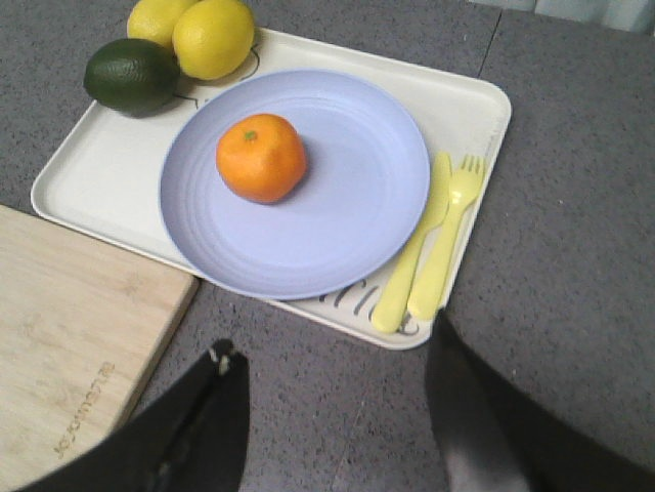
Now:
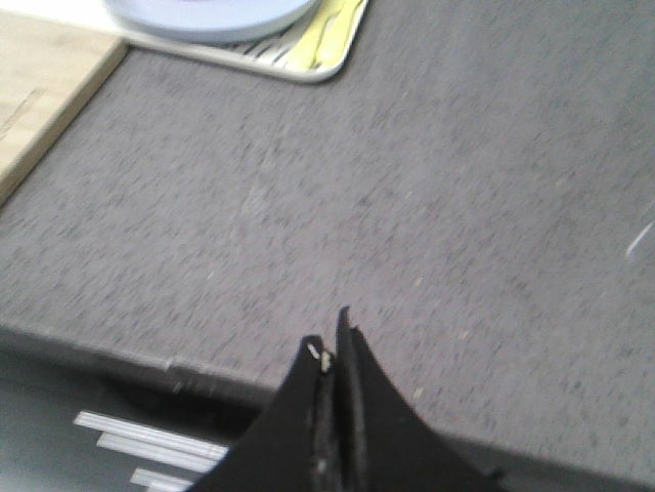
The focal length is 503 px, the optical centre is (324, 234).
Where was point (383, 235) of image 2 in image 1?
out of view
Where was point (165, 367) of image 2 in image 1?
out of view
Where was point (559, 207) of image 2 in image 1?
out of view
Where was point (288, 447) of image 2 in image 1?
on the gripper
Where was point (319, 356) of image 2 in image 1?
on the gripper
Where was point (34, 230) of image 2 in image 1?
out of view
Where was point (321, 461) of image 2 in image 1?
on the gripper
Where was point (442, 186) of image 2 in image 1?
out of view
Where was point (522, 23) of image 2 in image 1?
out of view
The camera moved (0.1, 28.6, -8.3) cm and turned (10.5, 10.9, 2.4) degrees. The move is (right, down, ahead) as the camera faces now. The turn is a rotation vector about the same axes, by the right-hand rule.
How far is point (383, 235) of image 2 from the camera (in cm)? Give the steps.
Same point in image 1: out of view, so can't triangulate
Depth ~ 35.2 cm
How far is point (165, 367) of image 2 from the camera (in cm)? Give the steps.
Same point in image 1: out of view, so can't triangulate
Depth ~ 29.1 cm
